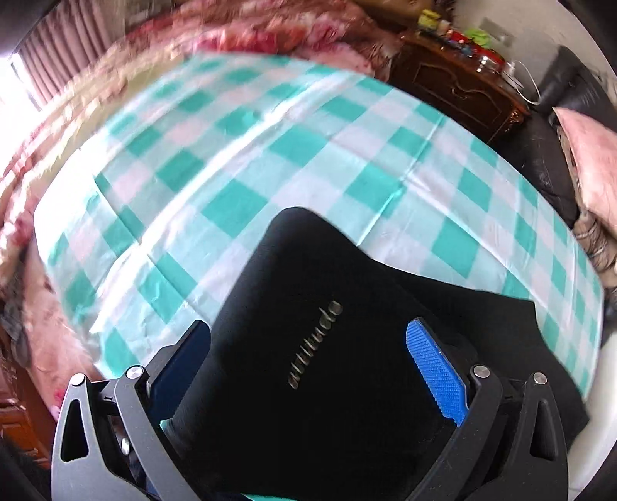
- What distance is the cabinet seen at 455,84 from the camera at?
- I'd say 59.5 cm.
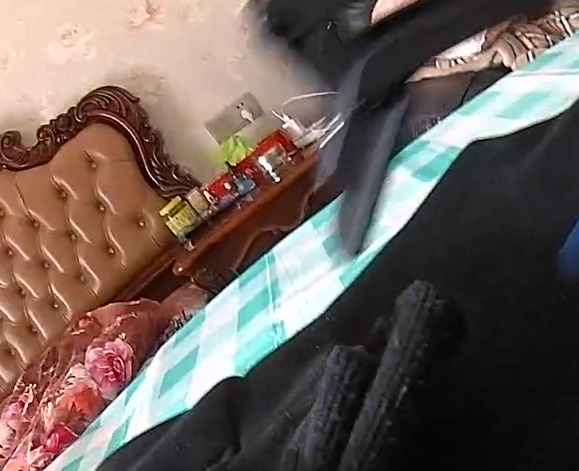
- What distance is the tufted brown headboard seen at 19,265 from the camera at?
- I'd say 146.7 cm.
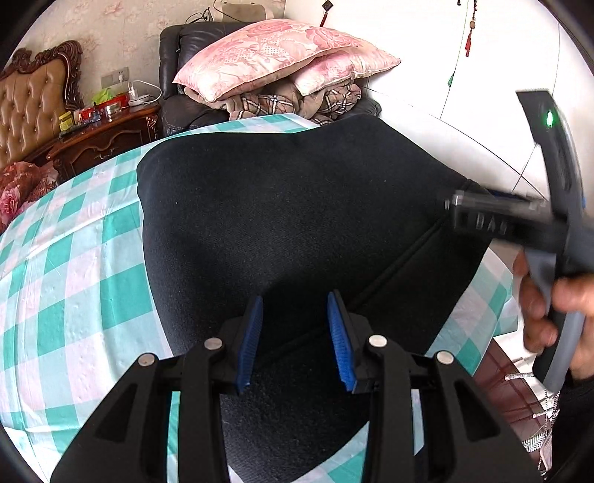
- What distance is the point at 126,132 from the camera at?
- I'd say 69.5 cm.
